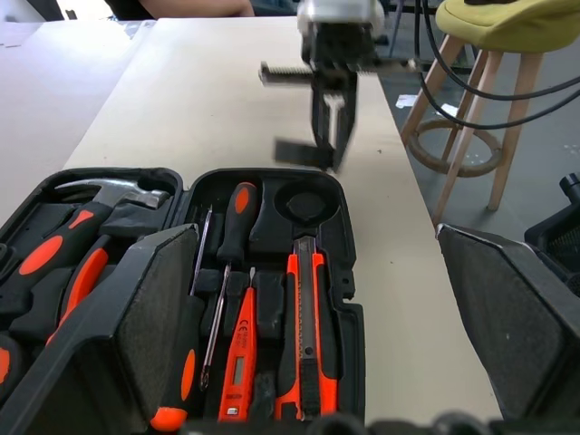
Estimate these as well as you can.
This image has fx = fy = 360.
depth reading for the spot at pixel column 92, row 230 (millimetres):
293
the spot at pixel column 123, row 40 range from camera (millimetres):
634
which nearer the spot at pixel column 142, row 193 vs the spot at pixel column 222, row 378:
spot at pixel column 222, row 378
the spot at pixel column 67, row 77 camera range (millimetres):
535
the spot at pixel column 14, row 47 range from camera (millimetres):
627
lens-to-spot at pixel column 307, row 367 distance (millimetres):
214
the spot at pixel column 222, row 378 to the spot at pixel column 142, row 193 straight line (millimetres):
183
